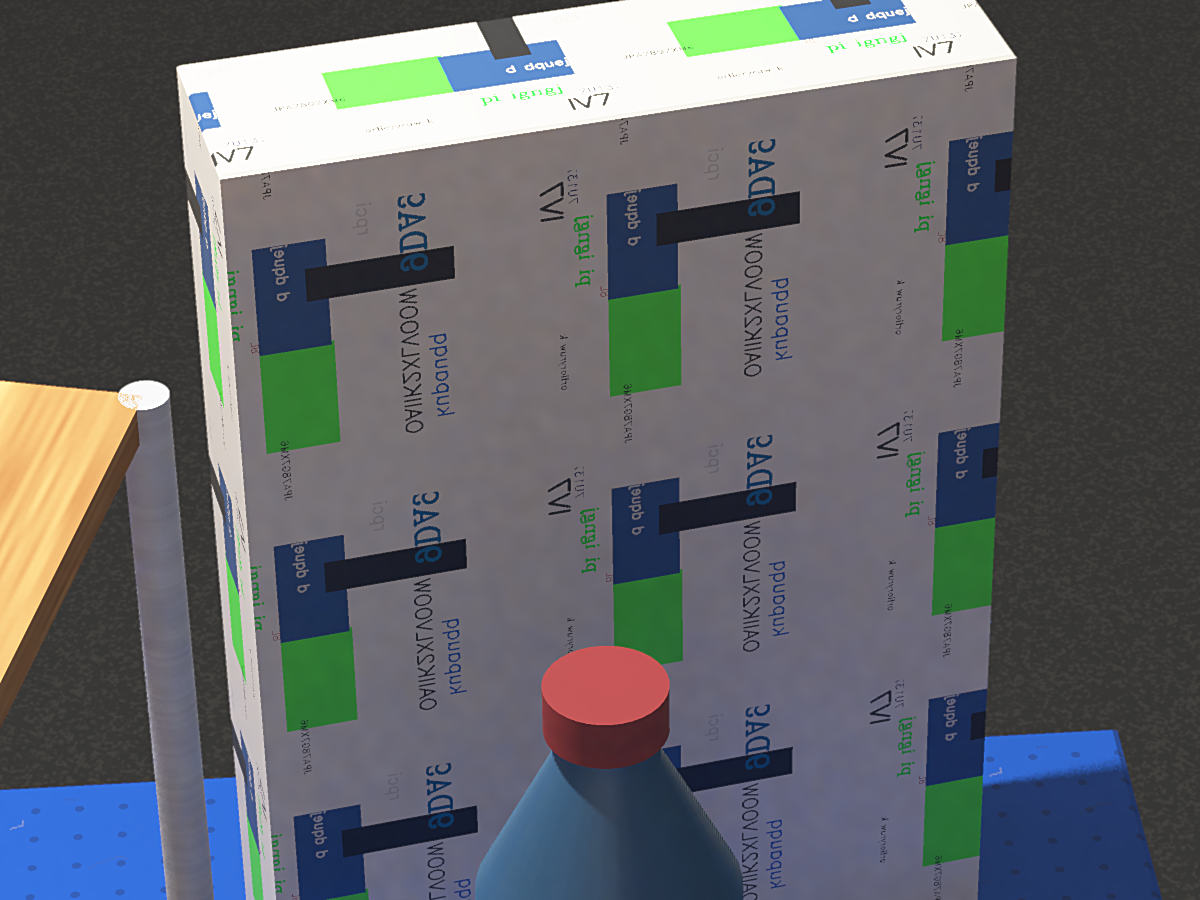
Could you estimate how far the spot at x=197, y=775 is from the camera? Round it.
105 centimetres

Could you estimate how far the spot at x=946, y=877 is from the camera? Round it.
122 centimetres

Could you estimate how far the spot at x=682, y=29 is from the camera? Round it.
108 centimetres

Could you estimate how far the spot at x=914, y=841 is from the camera? Round it.
121 centimetres

Could you estimate how far the spot at x=1103, y=362 is from the camera? Round it.
275 centimetres

